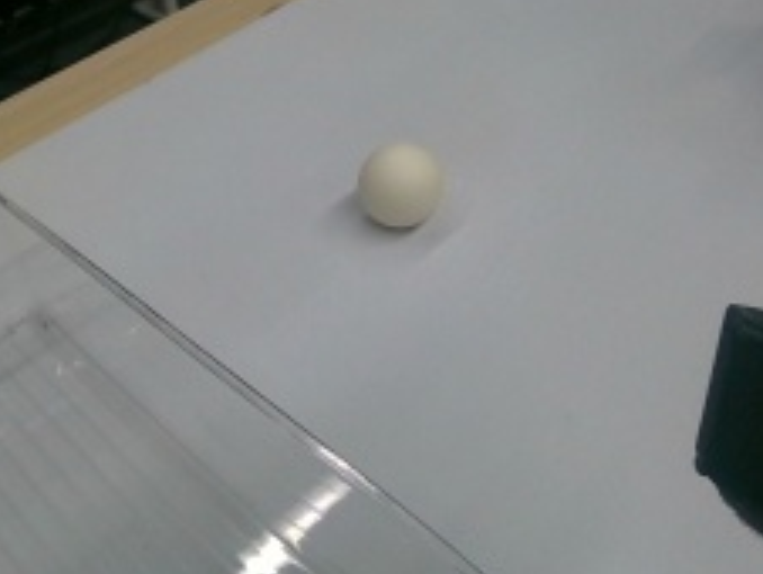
How much jaw opening does the white ball at (403, 177) require? I need it in centimeters.
4
Work out how far the white ball at (403, 177) is from the camera's viewpoint. I need it in centimeters.
34
